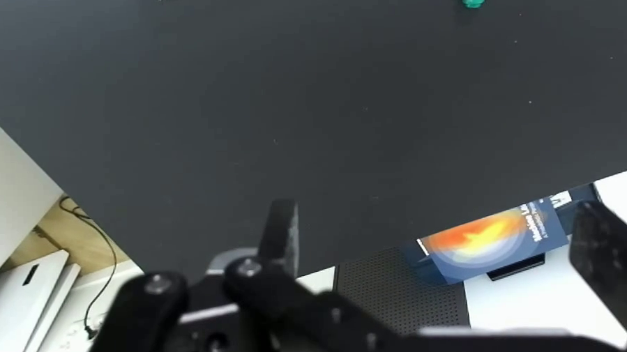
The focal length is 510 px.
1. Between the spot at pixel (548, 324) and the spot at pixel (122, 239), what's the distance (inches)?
About 27.1 inches apart.
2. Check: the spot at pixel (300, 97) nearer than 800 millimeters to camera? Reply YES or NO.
YES.
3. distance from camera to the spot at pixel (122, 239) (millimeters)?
The depth is 699 millimeters.
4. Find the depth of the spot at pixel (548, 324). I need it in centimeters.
85.3 centimeters from the camera.
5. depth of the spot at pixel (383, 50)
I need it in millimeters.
Close to 500 millimeters.
